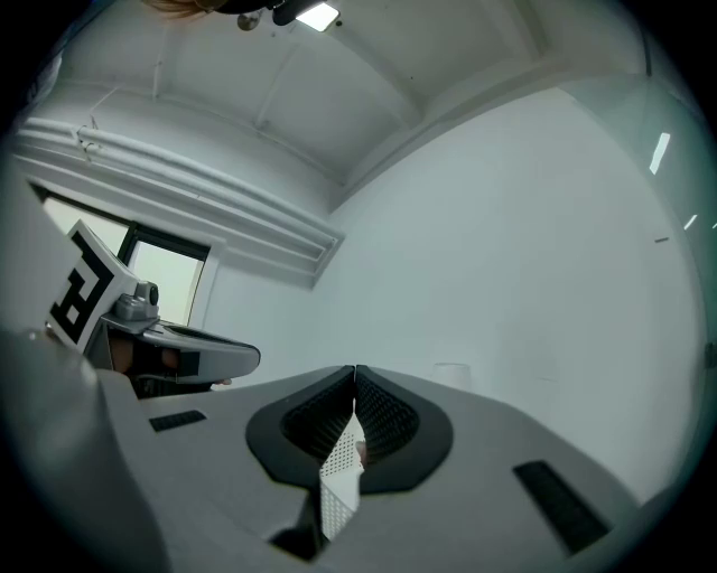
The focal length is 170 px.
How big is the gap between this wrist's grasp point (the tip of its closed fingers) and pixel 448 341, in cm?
67.8

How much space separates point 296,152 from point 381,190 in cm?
139.2

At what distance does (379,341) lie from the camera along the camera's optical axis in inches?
36.10

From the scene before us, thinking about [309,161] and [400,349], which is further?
[309,161]

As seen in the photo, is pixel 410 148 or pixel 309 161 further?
pixel 309 161

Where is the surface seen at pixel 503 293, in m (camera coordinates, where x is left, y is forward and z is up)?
(-0.540, 0.521, -0.033)

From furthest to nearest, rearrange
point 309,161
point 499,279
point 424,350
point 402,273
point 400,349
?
point 309,161
point 402,273
point 400,349
point 424,350
point 499,279

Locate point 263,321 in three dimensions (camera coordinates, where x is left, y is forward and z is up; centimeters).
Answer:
(84.7, 137.7, -32.8)

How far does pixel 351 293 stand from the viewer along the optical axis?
1214 mm

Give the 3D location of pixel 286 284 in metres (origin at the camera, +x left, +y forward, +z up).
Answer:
(0.717, 1.593, 0.002)

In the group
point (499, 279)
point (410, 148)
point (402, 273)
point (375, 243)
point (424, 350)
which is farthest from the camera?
point (410, 148)

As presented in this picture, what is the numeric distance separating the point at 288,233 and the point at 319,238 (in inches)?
12.17

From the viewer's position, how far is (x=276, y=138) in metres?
1.54

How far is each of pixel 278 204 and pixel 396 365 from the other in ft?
4.30

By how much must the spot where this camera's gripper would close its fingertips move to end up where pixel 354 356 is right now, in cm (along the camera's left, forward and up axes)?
(2.1, 92.0, -40.1)

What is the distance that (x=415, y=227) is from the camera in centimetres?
92.2

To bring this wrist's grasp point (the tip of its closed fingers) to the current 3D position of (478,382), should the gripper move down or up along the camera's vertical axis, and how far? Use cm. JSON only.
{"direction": "down", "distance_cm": 30.9}

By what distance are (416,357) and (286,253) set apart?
152.5 cm

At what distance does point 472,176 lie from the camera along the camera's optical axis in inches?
27.50

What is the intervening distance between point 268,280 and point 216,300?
1.600ft

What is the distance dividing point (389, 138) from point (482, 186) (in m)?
1.61

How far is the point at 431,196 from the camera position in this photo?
2.876 feet

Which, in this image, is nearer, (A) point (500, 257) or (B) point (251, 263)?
(A) point (500, 257)

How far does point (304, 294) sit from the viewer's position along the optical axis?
169.6cm

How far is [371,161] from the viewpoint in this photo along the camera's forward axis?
1762 mm

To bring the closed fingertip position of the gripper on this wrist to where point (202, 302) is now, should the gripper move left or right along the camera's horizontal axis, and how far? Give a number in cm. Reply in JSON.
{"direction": "left", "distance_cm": 123.6}

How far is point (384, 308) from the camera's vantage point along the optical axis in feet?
3.11
